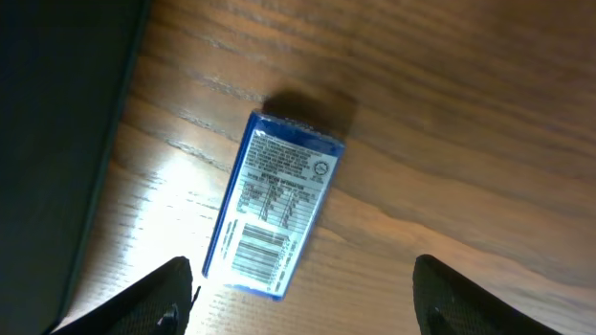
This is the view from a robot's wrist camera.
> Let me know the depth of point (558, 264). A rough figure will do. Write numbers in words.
six inches
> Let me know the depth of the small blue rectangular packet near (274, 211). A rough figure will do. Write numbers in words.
five inches
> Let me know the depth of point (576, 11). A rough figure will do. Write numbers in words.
five inches
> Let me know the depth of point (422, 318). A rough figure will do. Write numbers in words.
four inches
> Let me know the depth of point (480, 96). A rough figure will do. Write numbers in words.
five inches
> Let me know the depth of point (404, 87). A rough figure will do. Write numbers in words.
five inches
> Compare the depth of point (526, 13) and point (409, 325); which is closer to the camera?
point (526, 13)
